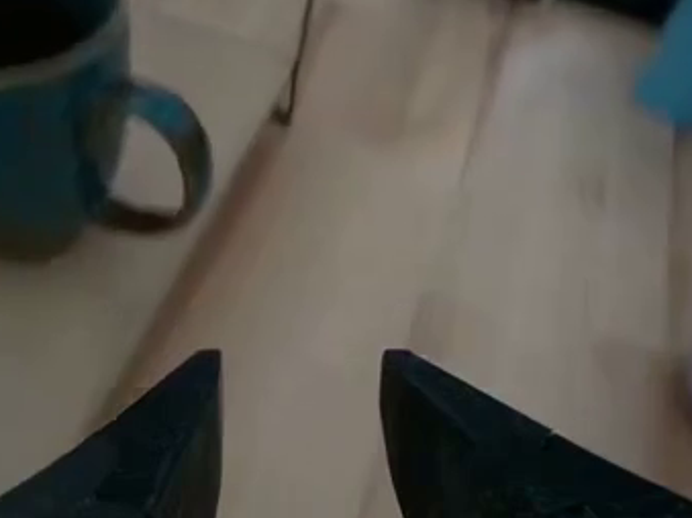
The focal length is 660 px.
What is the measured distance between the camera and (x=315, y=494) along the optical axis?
0.29 metres

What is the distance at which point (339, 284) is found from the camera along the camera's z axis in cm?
36.7

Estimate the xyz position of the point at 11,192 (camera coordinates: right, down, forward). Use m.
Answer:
(-0.117, -0.023, 0.218)

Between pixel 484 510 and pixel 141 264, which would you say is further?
pixel 141 264

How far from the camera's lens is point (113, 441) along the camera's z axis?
0.228ft

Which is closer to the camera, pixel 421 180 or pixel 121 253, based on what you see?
pixel 121 253

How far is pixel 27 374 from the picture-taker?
0.801 ft

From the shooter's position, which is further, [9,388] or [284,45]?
[284,45]

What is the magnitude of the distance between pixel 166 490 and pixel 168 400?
20 mm

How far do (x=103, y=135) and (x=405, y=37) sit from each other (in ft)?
1.18

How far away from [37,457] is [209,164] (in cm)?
12.4

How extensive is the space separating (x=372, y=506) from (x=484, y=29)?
1.368 ft

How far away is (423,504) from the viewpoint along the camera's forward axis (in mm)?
90

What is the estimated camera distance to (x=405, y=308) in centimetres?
36.8

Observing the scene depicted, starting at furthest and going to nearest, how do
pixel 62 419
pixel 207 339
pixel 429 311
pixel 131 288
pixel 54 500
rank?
pixel 429 311, pixel 207 339, pixel 131 288, pixel 62 419, pixel 54 500

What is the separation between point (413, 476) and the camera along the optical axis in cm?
9.2

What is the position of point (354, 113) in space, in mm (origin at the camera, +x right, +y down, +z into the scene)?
(4, -100, 463)

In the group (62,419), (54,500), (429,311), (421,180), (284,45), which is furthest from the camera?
(284,45)

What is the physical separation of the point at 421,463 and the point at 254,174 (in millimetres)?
332

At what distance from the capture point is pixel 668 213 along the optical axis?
1.542 ft

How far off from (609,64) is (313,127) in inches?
10.94

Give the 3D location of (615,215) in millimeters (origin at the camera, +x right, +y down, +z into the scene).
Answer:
(172, -28, 456)

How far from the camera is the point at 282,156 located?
421mm
